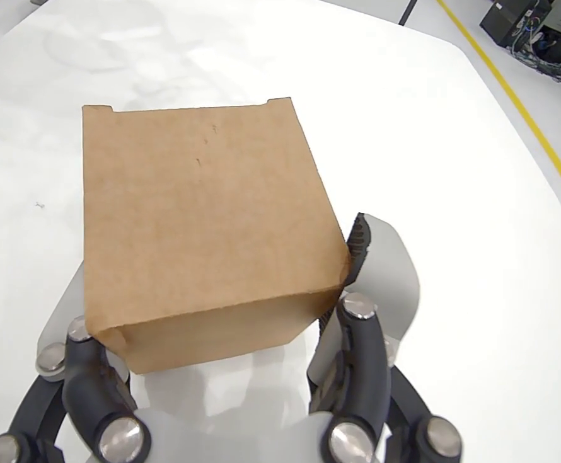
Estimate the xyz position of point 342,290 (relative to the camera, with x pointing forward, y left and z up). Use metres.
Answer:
(0.095, -0.018, -0.018)

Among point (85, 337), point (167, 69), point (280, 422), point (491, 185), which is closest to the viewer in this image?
point (85, 337)

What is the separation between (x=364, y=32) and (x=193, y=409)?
525 mm

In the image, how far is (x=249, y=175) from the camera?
4.04 inches

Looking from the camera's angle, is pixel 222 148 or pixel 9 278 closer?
pixel 222 148

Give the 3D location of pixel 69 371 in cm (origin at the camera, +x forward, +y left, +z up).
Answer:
(6.6, 5.2, -3.4)

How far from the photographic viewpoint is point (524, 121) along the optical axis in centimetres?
209.3

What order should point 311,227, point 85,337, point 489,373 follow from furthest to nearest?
point 489,373 > point 311,227 > point 85,337

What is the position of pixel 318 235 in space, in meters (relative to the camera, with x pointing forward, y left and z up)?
(0.098, -0.010, -0.002)

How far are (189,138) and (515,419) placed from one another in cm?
24.4

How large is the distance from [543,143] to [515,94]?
55.1 cm

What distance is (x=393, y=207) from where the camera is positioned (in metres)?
0.264

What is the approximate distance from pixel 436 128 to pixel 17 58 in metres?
0.429

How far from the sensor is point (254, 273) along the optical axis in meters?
0.086

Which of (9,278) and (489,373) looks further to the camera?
(489,373)

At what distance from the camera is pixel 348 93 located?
35.0 centimetres

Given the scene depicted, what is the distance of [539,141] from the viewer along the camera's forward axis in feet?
6.525

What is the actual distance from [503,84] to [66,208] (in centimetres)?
301.7

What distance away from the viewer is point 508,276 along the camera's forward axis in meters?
0.256

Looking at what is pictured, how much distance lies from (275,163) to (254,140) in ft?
0.041

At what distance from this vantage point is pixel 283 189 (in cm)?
10.3

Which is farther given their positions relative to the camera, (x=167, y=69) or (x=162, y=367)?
(x=167, y=69)

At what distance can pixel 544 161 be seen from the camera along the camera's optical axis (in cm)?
186.2
